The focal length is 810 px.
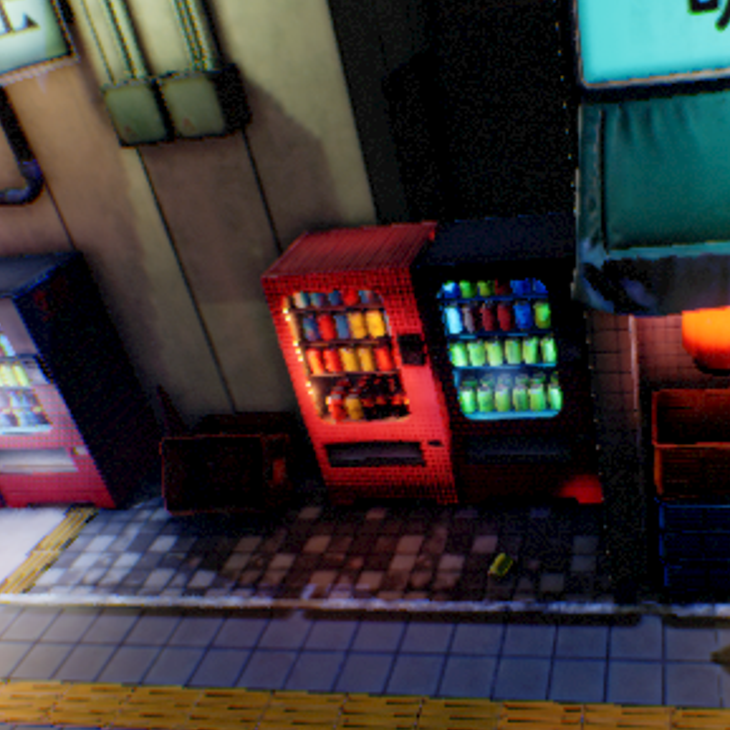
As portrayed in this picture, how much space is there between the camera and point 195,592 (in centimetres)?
641

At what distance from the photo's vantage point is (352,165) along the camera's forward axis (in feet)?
20.8

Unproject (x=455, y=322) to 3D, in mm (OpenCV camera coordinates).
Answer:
(695, -294, 5822)

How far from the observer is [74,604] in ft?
21.7

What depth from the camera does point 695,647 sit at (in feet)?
15.2

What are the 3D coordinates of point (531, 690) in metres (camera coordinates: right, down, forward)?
(1.03, 2.00, 4.72)

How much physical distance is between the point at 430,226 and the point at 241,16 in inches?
75.8

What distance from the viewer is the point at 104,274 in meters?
7.59

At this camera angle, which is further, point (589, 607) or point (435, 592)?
point (435, 592)

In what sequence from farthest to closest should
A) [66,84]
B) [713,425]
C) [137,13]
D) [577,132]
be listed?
[66,84], [137,13], [713,425], [577,132]

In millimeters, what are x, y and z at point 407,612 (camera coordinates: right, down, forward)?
(333, 1744, 5589)

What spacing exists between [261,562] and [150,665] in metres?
1.11

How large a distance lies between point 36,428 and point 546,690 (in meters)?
5.04

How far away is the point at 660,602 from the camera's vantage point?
5.07 meters

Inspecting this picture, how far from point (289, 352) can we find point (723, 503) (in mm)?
3290

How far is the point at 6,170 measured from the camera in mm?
7356

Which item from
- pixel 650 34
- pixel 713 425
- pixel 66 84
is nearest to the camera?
pixel 650 34

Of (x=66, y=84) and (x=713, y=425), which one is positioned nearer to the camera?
(x=713, y=425)

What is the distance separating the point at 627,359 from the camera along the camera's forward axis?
449cm

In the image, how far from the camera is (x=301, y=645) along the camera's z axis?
5.58 m

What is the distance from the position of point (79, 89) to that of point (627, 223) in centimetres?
483

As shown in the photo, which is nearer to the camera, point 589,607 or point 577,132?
point 577,132

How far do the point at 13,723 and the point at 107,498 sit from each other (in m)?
2.29
